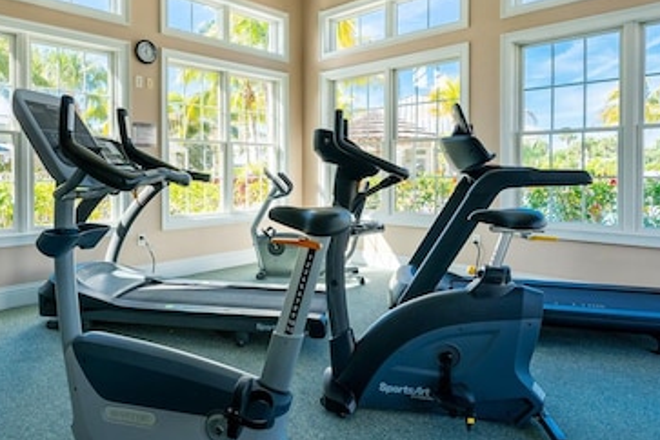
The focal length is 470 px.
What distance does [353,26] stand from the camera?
580 centimetres

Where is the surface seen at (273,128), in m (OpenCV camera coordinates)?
(-0.77, -1.21, 5.96)

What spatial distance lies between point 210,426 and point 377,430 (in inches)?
38.6

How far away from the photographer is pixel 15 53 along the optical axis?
3.49 m

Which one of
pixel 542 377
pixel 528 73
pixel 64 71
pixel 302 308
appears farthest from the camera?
pixel 528 73

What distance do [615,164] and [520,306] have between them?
2.84m

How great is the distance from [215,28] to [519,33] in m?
3.16

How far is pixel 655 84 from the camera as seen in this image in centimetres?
420

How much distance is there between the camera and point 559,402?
2.62m

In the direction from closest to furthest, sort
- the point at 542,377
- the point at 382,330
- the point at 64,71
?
the point at 382,330 < the point at 542,377 < the point at 64,71

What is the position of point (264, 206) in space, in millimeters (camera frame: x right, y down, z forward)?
(-682, -147, 4598)

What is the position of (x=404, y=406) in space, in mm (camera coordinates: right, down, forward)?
(314, 849, 2353)

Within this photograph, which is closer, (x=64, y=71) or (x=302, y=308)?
(x=302, y=308)

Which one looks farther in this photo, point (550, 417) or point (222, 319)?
point (222, 319)

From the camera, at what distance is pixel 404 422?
7.55 ft

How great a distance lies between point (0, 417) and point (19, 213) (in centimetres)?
219

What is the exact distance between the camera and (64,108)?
1251mm

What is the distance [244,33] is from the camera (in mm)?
5450

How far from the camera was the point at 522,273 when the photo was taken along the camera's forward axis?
4814 mm

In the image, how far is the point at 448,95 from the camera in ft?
16.9

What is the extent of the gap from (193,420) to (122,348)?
12.5 inches

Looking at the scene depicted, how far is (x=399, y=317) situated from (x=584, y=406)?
1.07m

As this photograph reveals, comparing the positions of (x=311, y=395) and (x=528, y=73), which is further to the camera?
(x=528, y=73)
